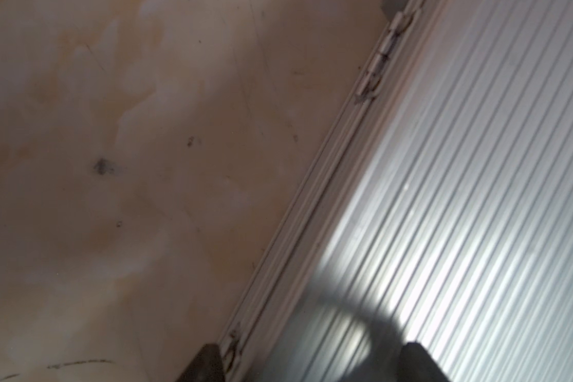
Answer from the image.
pre-approach end effector alignment for the lid at pixel column 559, row 236 (inches):
right: 2.9, then up: 1.0
jaw tips to the lid at pixel column 559, row 236 forward along the gripper's pointing direction (inches):
0.8
